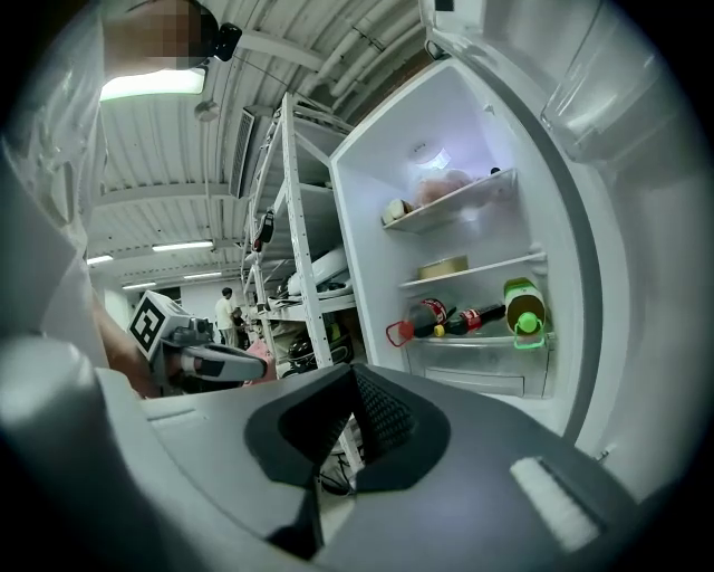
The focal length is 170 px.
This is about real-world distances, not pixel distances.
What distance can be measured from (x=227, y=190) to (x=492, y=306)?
2.973 m

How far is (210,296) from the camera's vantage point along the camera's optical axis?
3.823m

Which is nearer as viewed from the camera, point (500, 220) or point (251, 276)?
point (500, 220)

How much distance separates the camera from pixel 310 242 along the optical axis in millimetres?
1134

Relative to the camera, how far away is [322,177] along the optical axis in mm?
1001

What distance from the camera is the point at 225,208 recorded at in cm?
237.4

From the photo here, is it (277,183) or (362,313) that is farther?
(277,183)

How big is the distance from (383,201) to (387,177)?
109 millimetres

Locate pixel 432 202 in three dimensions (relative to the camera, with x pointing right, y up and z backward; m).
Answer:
(0.203, 0.224, -0.409)

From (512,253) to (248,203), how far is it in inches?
135.58

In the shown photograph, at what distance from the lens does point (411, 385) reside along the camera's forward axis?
0.072m

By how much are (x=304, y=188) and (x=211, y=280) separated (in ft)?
17.054

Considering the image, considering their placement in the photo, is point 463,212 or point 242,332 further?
point 242,332

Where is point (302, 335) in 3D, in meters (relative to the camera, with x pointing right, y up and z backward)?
(-0.364, -0.339, -1.072)

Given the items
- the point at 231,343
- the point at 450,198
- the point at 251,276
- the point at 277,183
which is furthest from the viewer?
the point at 231,343

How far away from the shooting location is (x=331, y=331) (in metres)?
1.035

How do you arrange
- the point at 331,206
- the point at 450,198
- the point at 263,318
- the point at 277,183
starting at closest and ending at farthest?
the point at 450,198 → the point at 331,206 → the point at 277,183 → the point at 263,318

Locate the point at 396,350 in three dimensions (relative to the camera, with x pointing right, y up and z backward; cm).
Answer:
(11.9, -19.8, -48.5)

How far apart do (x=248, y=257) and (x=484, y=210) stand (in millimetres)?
1343

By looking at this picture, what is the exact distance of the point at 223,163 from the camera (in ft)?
4.930

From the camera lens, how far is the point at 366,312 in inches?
17.56

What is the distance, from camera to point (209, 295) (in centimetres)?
380.8

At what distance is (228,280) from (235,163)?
12.815ft
